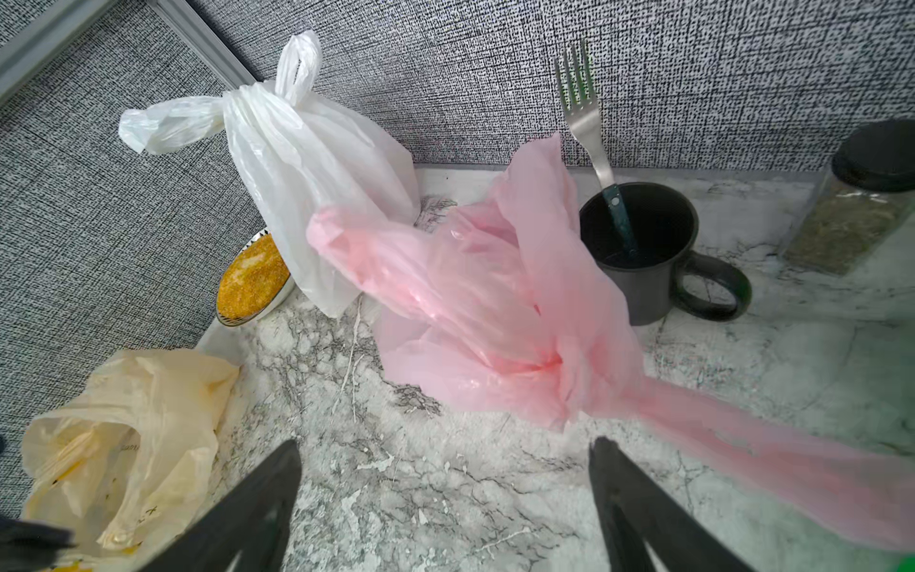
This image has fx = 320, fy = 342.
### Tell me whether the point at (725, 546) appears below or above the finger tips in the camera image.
below

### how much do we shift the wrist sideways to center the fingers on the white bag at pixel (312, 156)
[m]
0.161 metres left

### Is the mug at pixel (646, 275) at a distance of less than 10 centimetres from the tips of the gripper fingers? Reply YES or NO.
NO

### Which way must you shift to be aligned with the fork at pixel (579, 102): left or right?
right

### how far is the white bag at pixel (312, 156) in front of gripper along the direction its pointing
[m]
about 0.337 metres

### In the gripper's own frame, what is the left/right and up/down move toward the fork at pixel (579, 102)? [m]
0.102 metres right, 0.090 metres up

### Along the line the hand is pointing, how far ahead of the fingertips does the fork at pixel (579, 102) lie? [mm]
about 216 millimetres

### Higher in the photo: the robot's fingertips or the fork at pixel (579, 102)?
the fork at pixel (579, 102)

